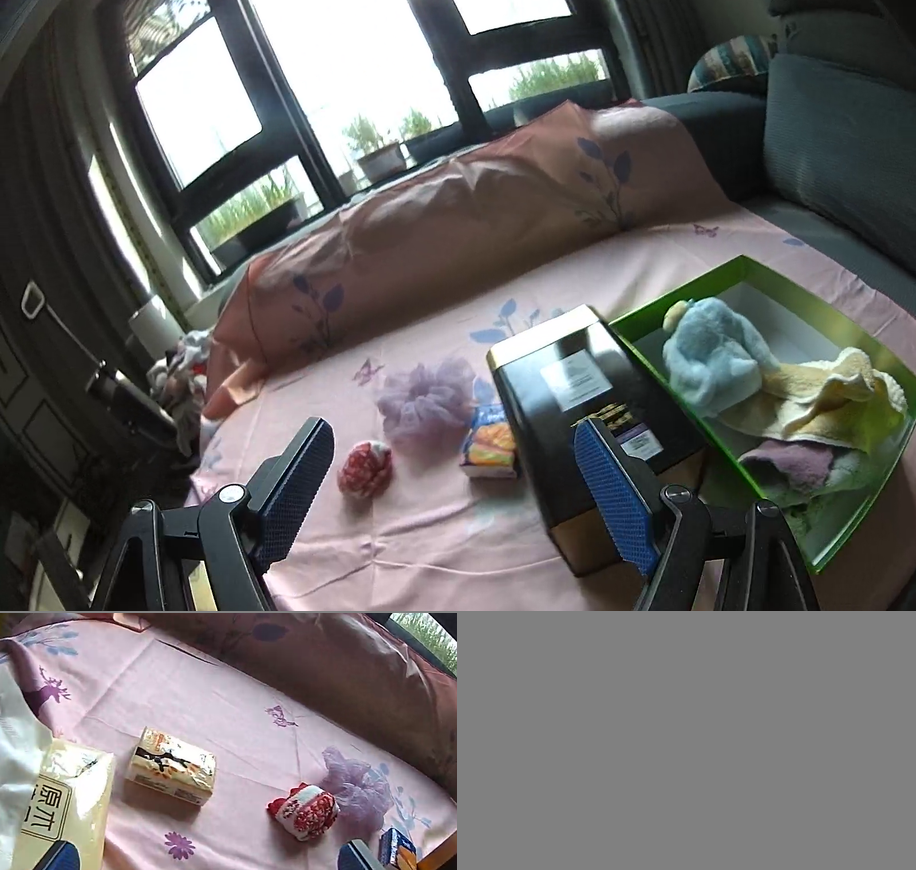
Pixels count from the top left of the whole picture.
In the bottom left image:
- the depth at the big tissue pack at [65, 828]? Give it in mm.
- About 147 millimeters.
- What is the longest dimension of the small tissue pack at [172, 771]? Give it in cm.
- About 7.4 centimeters.
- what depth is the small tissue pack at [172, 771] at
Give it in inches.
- About 10.1 inches.
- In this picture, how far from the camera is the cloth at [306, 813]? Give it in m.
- About 0.283 meters.
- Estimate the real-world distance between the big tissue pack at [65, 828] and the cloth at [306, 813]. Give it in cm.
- About 21.5 centimeters.
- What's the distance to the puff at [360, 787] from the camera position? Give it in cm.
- About 34.7 centimeters.
